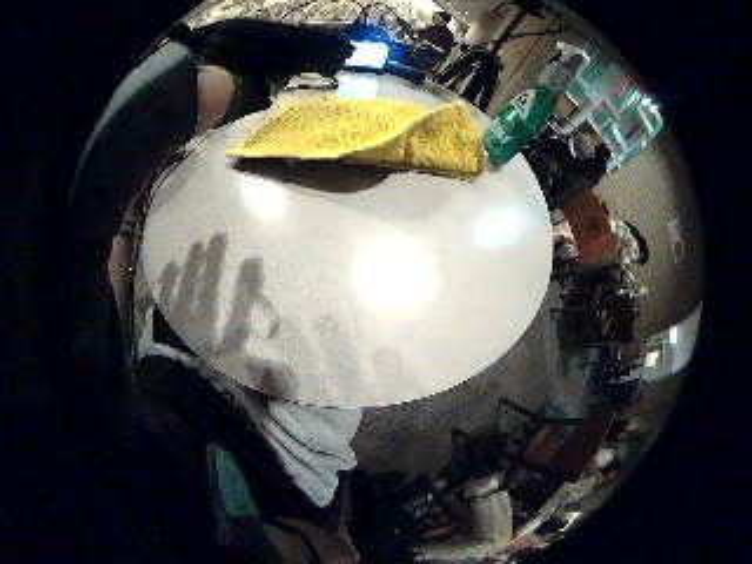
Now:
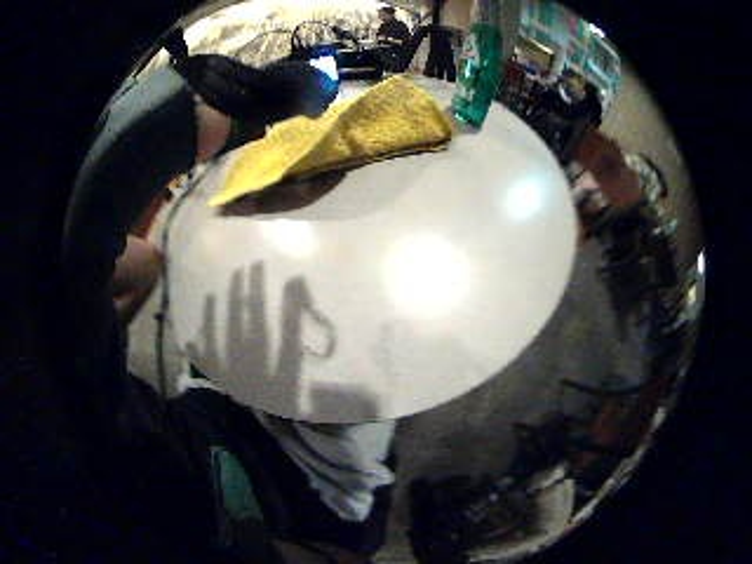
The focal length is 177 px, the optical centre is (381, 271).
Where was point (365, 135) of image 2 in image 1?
[419, 146]
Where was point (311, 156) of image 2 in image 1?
[375, 149]
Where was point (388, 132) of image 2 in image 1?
[437, 151]
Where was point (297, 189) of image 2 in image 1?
[337, 172]
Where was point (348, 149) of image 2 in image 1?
[403, 154]
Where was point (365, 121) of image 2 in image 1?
[425, 134]
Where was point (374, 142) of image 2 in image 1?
[423, 155]
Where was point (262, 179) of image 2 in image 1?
[305, 149]
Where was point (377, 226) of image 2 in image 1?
[411, 236]
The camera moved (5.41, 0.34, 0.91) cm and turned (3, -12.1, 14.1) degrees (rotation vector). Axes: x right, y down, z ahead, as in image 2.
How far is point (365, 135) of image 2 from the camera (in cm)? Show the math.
Same point in image 1: (419, 146)
Lens distortion: too large to triangulate
Depth ≈ 14.5 cm
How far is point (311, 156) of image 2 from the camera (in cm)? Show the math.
Same point in image 1: (375, 149)
Lens distortion: too large to triangulate
Depth ≈ 11.8 cm
